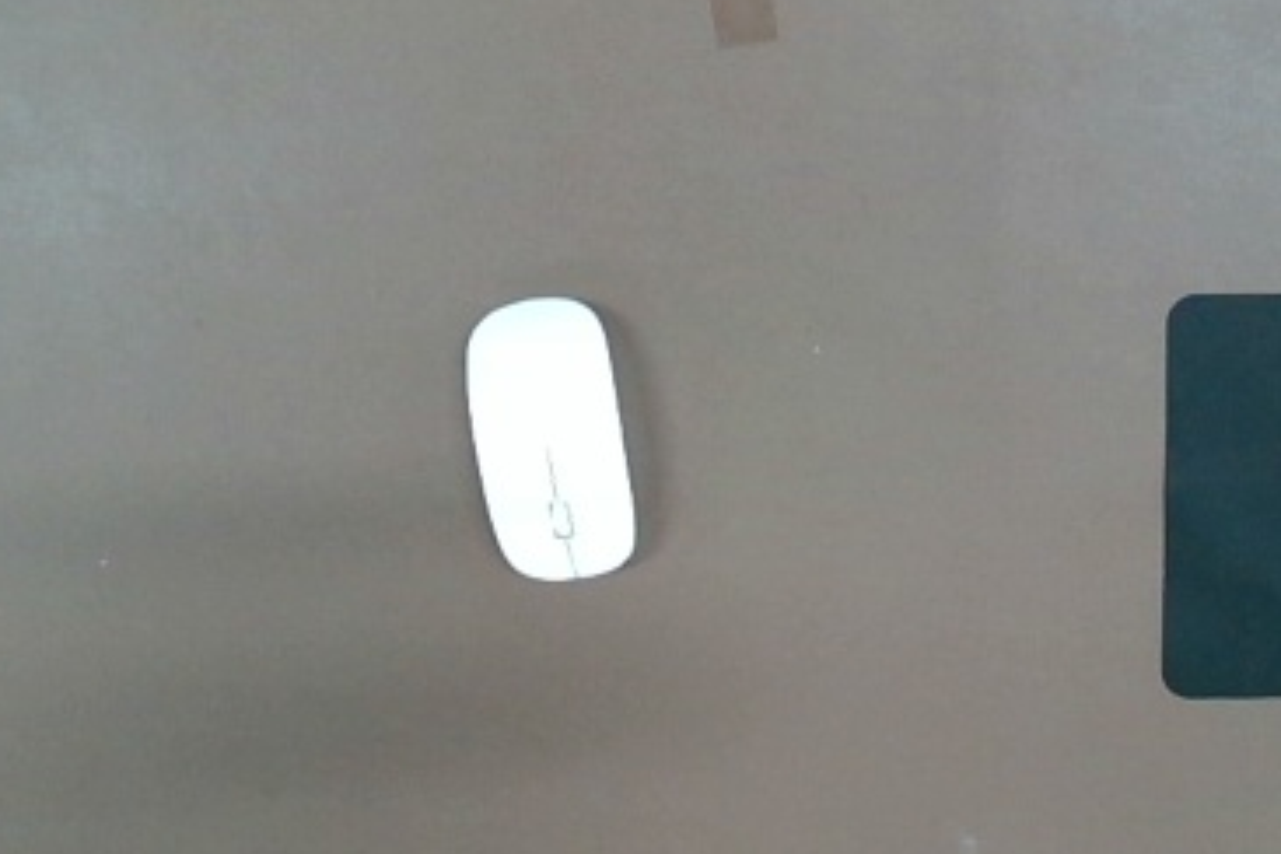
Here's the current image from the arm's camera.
Width-wise, the mouse located at x=537, y=362 comes in at 5.8 cm.
A ruler laid along the mouse located at x=537, y=362 would read about 11.3 cm.
The picture puts the mouse located at x=537, y=362 at a depth of 52.6 cm.
